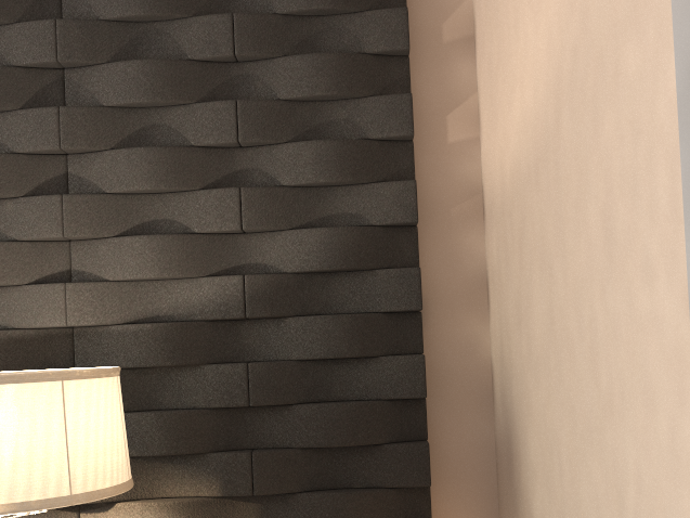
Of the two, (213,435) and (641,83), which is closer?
(641,83)

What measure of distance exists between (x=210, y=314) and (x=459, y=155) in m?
0.69

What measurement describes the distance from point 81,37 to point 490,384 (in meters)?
1.23

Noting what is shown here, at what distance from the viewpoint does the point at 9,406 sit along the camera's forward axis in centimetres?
158

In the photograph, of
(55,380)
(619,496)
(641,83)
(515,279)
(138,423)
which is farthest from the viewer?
(138,423)

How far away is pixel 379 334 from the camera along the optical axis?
7.11 ft

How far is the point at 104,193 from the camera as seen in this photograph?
2218 mm

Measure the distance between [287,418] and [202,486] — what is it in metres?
0.24

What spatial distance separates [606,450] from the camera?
1.08m

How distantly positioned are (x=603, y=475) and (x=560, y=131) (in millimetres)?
463

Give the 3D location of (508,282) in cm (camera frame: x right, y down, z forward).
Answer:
(32, 5, 186)

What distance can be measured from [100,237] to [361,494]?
0.83 metres

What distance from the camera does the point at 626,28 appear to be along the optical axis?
0.93 metres

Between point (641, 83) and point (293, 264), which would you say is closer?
point (641, 83)

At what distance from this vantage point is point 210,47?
222 centimetres

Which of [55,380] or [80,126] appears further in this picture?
[80,126]

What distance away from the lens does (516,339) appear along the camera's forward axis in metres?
1.78

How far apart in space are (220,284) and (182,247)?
119mm

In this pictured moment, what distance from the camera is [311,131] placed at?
7.31ft

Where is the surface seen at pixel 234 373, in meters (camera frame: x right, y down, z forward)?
(-0.25, 0.26, 2.15)

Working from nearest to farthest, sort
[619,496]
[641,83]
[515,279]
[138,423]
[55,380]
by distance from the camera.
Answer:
1. [641,83]
2. [619,496]
3. [55,380]
4. [515,279]
5. [138,423]

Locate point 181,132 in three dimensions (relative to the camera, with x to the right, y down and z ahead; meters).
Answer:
(-0.37, -0.29, 2.23)

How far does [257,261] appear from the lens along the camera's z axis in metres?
2.21
